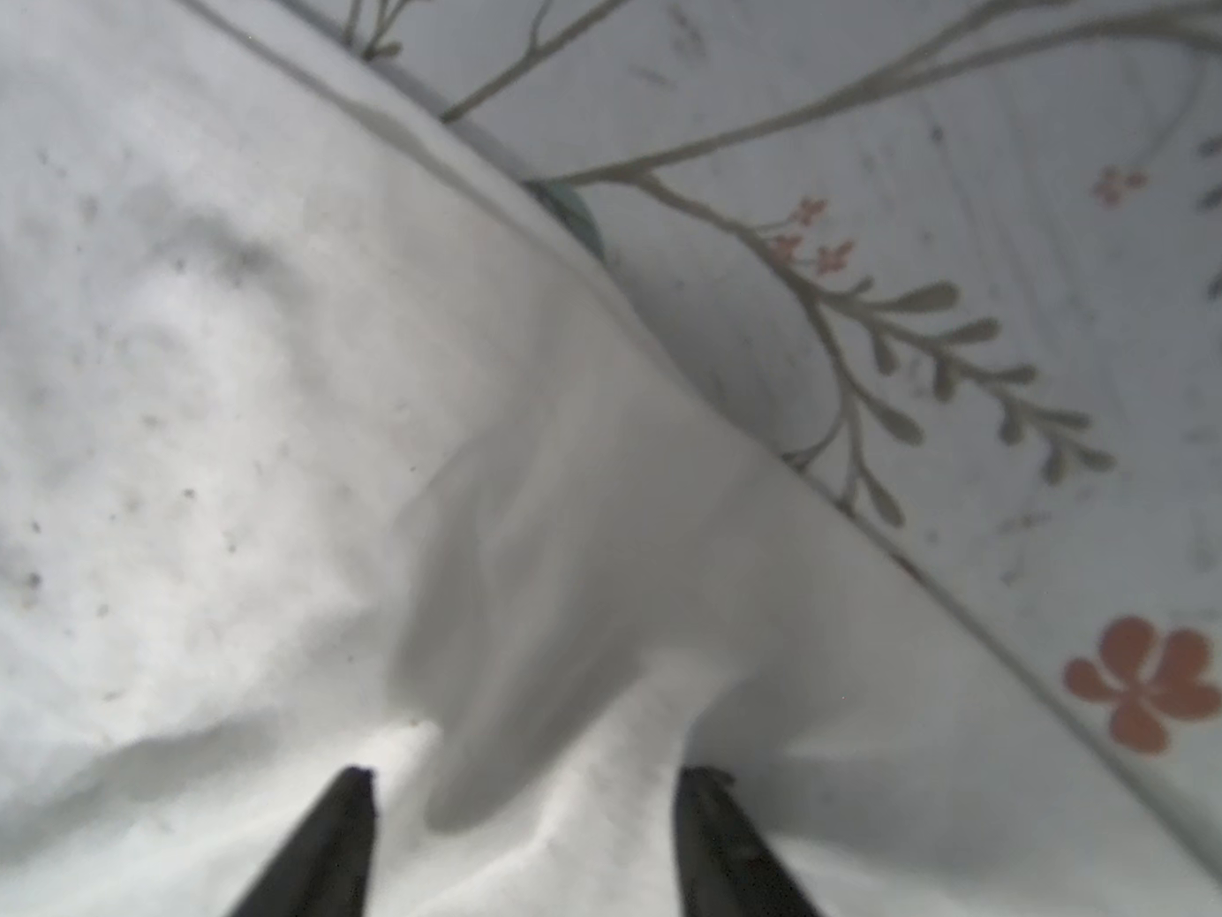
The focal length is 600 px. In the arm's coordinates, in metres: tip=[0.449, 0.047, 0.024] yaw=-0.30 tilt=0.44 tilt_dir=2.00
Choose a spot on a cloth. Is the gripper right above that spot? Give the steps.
Cloth: pixel (224, 475)
Spot straight below the gripper: (540, 757)
Offset right in the picture ≈ -0.057 m
Offset up in the picture ≈ 0.045 m
Picture right, in the arm's axes = (cos(yaw), sin(yaw)) = (cos(-0.30), sin(-0.30)) = (0.955, -0.296)
Picture up, in the arm's axes = (-sin(yaw), cos(yaw)) = (0.296, 0.955)
Move = offset right × picture right + offset up × picture up = -0.057 × (0.955, -0.296) + 0.045 × (0.296, 0.955) = (-0.041, 0.060) m
Target = tip + move = (0.449, 0.047) + (-0.041, 0.060) = (0.408, 0.107) m
Length of the move = √((-0.041)² + 0.060²) = 0.073 m
Lined up (within 0.02 m)? 0.073 ≥ 0.02, so no
